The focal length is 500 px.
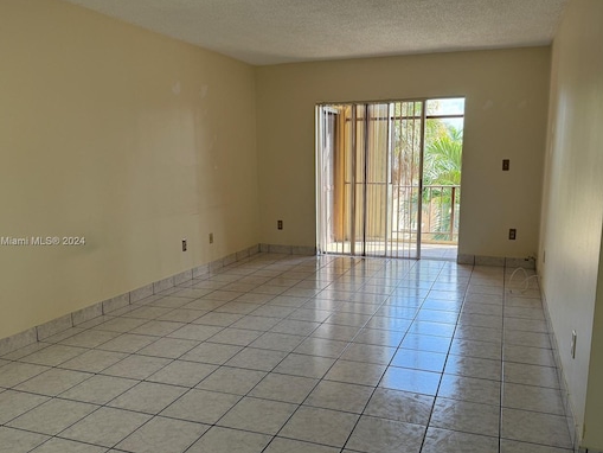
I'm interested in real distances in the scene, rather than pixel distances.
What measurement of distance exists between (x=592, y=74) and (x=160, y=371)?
2.76 m

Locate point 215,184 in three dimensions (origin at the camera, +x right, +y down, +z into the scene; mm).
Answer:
(-963, -466, 5599)

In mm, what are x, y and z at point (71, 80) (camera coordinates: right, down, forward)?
(-1667, -1060, 3693)

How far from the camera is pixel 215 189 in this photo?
18.4ft

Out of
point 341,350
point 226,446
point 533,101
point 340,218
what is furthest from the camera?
point 340,218

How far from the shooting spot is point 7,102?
10.5ft

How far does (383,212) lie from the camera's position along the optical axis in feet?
20.3

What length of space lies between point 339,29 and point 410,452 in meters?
3.56

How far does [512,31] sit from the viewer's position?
4566mm

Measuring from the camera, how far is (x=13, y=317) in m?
3.30

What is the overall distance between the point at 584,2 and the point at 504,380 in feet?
7.02

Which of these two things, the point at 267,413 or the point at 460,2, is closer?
the point at 267,413

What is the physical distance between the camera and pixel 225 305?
429 cm

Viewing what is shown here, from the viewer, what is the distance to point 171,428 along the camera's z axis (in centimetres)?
233

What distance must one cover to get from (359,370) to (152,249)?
8.22 feet

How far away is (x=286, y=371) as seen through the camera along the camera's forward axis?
9.56 feet

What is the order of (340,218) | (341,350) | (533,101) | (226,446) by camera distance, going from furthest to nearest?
1. (340,218)
2. (533,101)
3. (341,350)
4. (226,446)

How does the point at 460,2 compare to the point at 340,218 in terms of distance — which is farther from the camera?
the point at 340,218

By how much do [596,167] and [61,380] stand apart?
2.95 metres

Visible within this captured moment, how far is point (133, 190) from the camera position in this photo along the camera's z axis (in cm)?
434

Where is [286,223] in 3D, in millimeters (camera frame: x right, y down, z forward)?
(-200, -36, 6514)

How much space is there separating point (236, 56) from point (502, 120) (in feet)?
10.00
